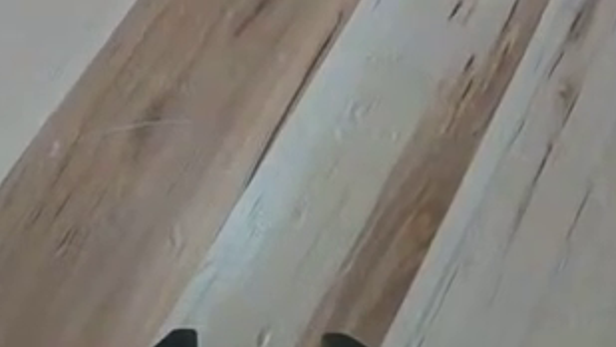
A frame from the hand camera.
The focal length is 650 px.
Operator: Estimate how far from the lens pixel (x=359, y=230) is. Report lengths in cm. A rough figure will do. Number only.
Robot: 15
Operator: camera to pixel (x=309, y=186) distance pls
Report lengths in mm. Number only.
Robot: 151
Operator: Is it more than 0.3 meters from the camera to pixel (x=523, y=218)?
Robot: No
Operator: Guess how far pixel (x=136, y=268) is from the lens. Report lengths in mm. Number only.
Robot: 131
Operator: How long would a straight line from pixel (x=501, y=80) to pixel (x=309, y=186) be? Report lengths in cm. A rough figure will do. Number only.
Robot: 6
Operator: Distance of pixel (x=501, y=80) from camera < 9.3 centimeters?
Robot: No
